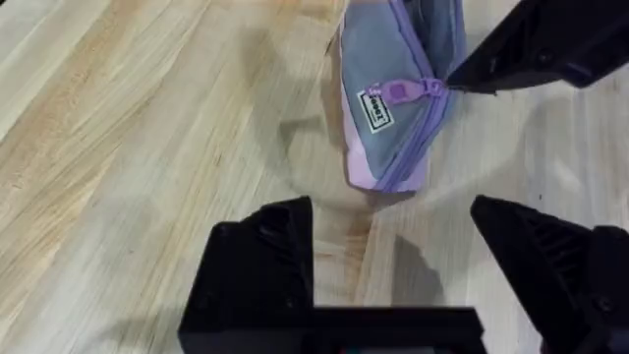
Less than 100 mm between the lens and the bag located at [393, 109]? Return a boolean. False
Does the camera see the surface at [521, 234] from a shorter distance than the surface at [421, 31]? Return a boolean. True
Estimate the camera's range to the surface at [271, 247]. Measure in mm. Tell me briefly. It's 135 mm away.
